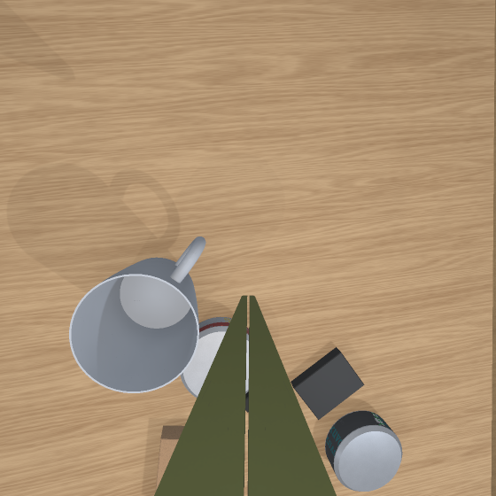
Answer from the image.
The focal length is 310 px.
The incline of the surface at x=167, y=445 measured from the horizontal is 1 degree.
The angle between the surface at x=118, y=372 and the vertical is 2 degrees.
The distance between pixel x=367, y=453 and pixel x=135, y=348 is 11.3 inches.
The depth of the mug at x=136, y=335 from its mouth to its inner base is 4.2 inches.
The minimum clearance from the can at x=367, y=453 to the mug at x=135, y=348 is 8.8 inches.
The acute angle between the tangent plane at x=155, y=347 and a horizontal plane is 86 degrees.
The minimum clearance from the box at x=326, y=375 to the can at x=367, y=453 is 1.0 inches.
